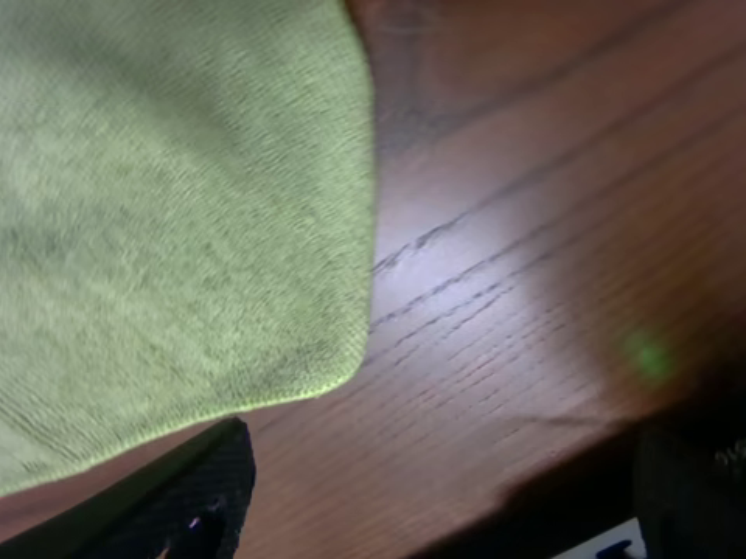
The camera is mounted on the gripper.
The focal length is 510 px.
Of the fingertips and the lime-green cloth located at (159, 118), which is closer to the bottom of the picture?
the fingertips
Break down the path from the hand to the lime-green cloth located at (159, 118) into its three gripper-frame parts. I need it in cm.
left: 7.1 cm, up: 5.5 cm, forward: 6.0 cm
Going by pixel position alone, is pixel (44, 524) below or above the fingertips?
below
